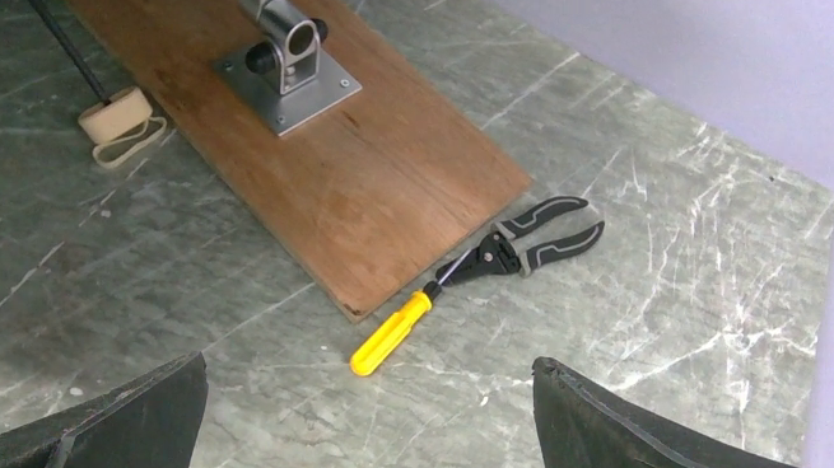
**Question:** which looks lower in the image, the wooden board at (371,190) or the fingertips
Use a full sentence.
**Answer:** The fingertips are lower in the image.

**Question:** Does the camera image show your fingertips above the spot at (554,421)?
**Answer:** Yes.

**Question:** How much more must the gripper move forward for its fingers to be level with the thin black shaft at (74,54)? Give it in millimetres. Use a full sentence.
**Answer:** The remaining forward travel before the fingers are even with the thin black shaft at (74,54) is 344 millimetres.

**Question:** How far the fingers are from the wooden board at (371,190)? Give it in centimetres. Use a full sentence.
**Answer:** The separation between the fingertips and the wooden board at (371,190) measures 34.3 centimetres.

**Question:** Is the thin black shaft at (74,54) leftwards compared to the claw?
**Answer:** Yes.

